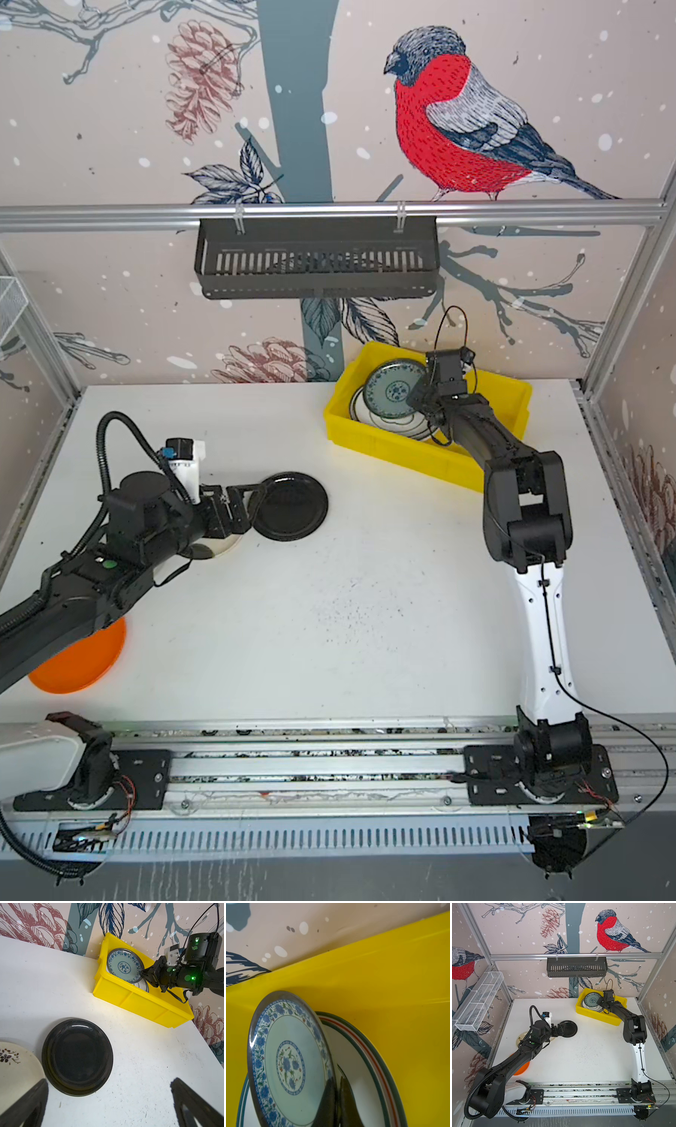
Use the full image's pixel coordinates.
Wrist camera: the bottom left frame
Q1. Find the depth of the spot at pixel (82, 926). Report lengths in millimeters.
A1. 414 mm

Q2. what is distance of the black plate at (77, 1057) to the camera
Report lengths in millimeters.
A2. 272 mm

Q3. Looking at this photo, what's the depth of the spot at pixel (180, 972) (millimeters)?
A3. 349 mm

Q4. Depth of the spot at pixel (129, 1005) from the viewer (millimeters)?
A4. 412 mm

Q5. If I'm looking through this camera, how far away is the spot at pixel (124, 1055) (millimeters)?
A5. 338 mm

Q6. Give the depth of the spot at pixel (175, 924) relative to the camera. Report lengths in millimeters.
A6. 537 mm

